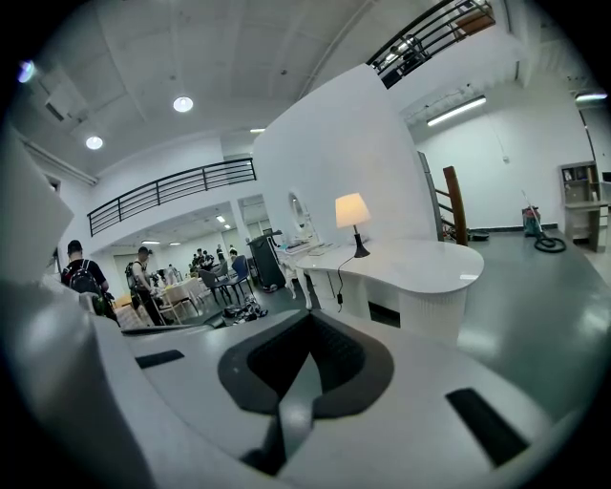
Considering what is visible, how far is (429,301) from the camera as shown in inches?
15.46

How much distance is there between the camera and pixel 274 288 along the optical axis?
105.08 inches

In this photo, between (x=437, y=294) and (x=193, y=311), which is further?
(x=193, y=311)

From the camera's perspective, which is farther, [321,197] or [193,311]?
[193,311]

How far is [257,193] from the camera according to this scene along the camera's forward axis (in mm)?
4211

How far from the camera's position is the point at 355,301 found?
0.99 m

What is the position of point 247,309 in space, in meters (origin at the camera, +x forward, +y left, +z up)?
(2.028, 0.946, -1.070)

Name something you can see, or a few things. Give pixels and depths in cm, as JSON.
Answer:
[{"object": "lamp", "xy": [353, 212], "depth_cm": 74.7}]

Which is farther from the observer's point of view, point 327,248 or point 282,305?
point 282,305

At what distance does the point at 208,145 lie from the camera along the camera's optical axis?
370.5 cm

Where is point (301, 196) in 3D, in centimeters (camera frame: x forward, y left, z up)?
(199.0, 10.5, 63.6)

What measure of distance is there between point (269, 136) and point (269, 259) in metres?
2.35

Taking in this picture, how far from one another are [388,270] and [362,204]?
0.39 meters

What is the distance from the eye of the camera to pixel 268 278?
268.3 cm

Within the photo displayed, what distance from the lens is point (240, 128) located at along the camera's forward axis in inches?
154.37

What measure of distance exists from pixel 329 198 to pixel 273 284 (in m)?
1.99

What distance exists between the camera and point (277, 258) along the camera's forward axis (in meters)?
2.67

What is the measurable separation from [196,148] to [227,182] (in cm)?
174.2
